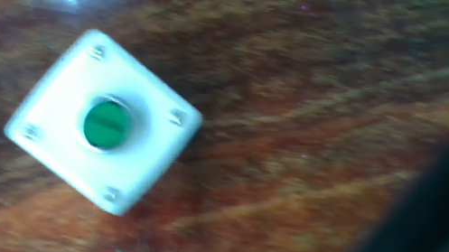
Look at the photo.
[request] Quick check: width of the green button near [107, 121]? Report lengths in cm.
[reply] 2.1 centimetres
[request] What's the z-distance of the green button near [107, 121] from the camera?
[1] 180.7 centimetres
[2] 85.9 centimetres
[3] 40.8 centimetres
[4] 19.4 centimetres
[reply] [4]
